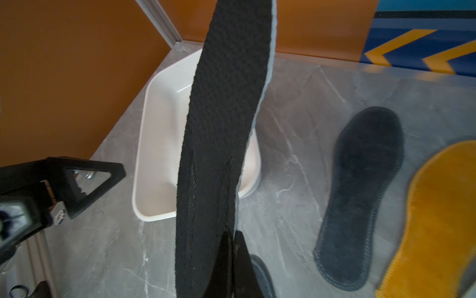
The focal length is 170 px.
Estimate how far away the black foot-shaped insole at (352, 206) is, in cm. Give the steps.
Physical size: about 26.6 cm
Edge pixels: (330, 283), (382, 107)
Size in the image = sqrt((382 - 330)^2 + (283 - 107)^2) = 184 px
Depth = focal length * physical size / size in the image = 170 * 26.6 / 184 = 24.6 cm
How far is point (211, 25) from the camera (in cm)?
11.2
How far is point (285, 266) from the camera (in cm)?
24.7
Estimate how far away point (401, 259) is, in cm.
20.6
